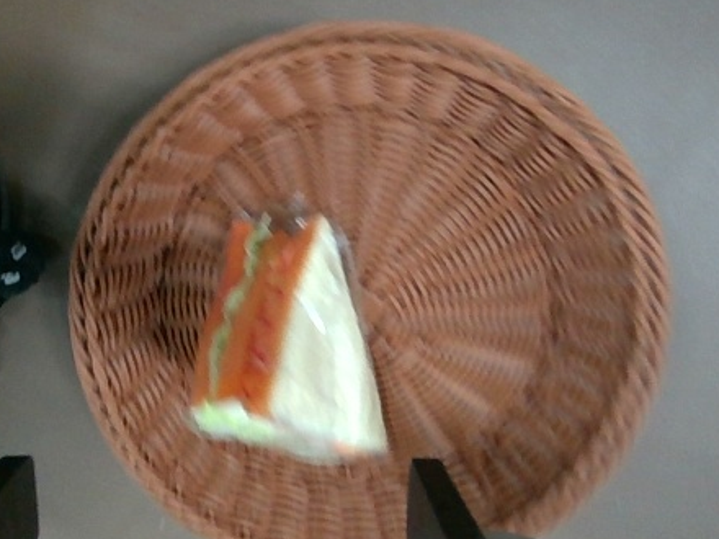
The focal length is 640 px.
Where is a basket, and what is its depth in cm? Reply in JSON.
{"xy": [515, 191], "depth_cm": 33.1}
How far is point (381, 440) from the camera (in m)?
0.331
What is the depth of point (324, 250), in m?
0.301
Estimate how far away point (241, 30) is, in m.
0.334
